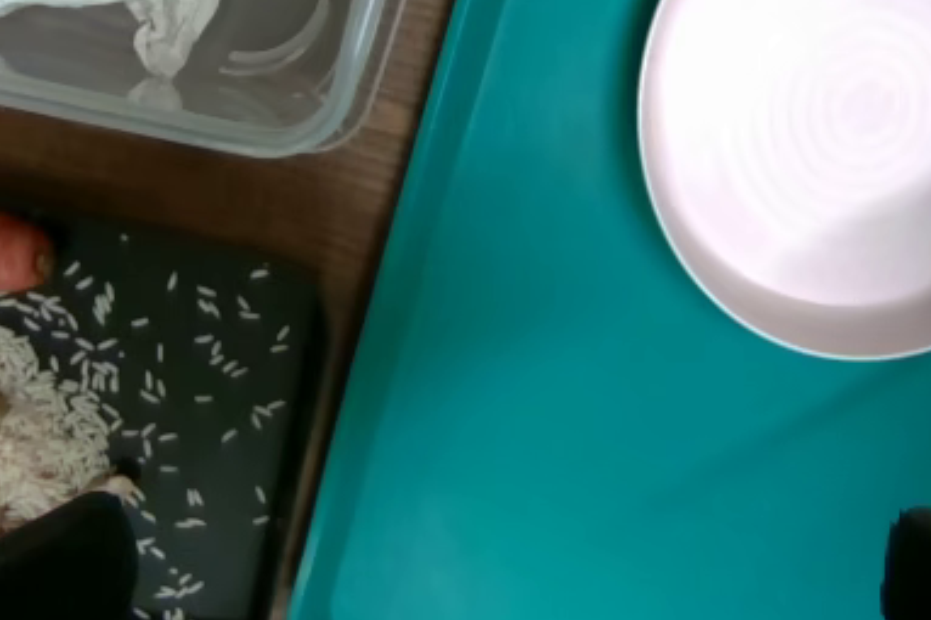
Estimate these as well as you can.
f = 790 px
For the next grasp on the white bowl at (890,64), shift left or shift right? Right.
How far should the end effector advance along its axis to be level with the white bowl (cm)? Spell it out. Twenty-two centimetres.
